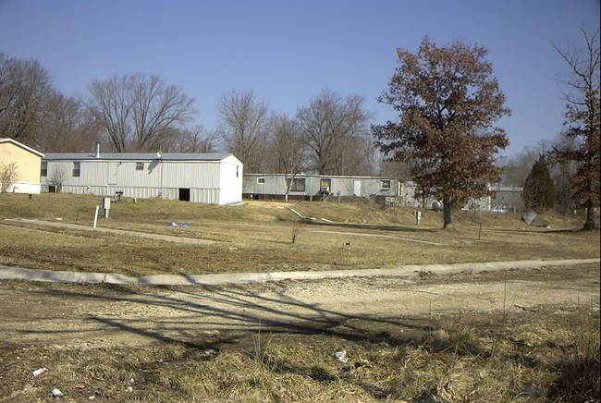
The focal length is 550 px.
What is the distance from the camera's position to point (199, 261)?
1184cm

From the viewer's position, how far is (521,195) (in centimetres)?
1797

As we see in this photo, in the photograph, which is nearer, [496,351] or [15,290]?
[496,351]

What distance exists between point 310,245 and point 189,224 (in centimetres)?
1025

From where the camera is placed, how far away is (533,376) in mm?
4977

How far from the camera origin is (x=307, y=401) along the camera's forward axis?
437 cm

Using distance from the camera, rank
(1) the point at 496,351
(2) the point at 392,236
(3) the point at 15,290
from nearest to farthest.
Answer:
(1) the point at 496,351 < (3) the point at 15,290 < (2) the point at 392,236

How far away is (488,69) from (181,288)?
2221 cm

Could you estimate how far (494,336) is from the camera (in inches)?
247

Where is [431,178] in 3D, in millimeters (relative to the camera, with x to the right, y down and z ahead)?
(6573, -1138, 27844)

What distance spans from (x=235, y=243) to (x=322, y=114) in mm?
52733

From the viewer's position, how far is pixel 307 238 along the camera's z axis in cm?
1956

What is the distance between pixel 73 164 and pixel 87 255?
102ft

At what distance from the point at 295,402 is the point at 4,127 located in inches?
647

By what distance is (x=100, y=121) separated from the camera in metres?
24.4

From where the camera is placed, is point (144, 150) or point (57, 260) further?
point (144, 150)

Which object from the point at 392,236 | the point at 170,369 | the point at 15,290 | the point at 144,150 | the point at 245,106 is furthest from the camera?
the point at 245,106

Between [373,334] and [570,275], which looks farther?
[570,275]

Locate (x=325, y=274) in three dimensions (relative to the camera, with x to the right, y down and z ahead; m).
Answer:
(0.52, 1.51, 11.41)

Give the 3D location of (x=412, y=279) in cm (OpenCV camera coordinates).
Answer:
(238, 166, 1174)

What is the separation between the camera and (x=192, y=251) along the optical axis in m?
13.3

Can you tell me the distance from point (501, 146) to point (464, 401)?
24.4 metres

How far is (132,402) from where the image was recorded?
410cm
